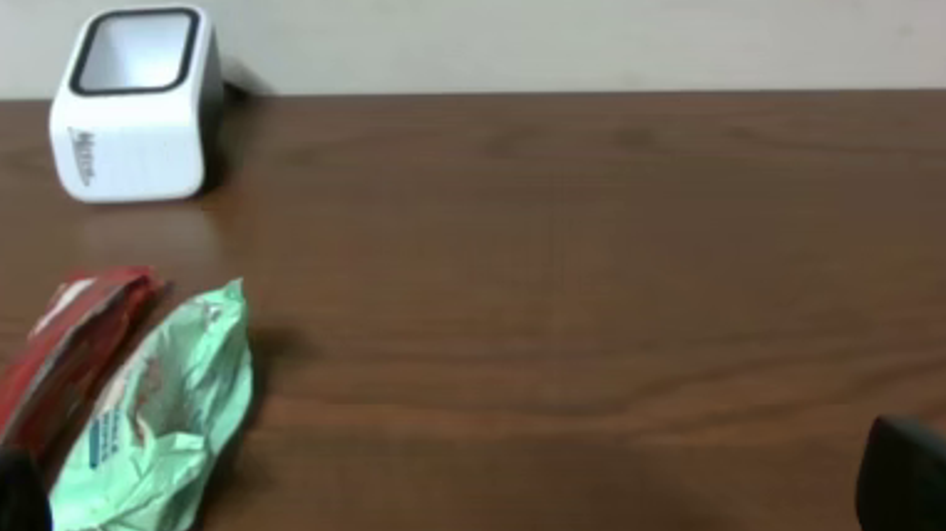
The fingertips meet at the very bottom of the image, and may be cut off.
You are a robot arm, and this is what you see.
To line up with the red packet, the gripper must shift left.
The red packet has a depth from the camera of 32 cm.
